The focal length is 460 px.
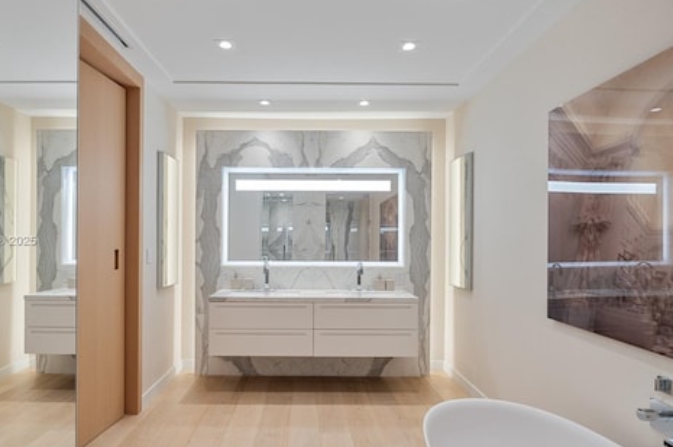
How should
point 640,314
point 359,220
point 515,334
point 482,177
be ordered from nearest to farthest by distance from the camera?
1. point 640,314
2. point 515,334
3. point 482,177
4. point 359,220

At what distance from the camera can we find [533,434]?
2038mm

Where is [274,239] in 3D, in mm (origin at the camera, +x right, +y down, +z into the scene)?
(-605, 157, 4351)

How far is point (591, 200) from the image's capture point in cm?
211

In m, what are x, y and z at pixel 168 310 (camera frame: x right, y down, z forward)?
(-1.48, 0.77, 3.91)

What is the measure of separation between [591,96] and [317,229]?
269 centimetres

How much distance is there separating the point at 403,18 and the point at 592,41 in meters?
0.91

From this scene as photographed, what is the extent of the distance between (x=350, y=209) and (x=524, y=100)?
6.41 ft

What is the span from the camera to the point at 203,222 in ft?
13.9

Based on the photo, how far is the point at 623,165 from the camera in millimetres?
1906

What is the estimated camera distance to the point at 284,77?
3.34 meters

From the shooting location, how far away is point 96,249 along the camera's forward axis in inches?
109

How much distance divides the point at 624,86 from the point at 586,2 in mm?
575

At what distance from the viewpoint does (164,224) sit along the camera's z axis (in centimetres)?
370

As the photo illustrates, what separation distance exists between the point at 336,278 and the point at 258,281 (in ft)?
2.44

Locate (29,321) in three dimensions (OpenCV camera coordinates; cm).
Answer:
(-66, 21, 93)

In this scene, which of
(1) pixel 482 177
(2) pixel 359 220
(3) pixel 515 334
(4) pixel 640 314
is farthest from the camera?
(2) pixel 359 220

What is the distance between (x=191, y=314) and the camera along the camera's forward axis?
4270 millimetres

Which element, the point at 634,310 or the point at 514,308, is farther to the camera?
the point at 514,308

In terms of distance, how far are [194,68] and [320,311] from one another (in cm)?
210

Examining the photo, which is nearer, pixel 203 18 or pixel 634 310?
pixel 634 310

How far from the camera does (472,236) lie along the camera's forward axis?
374 cm
